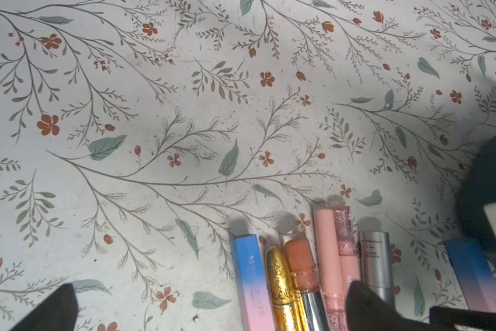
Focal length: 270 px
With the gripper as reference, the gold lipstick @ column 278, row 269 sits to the right.
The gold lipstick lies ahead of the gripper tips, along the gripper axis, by 9 centimetres.
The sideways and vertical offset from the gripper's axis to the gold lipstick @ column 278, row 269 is 6 centimetres to the right and 10 centimetres down.
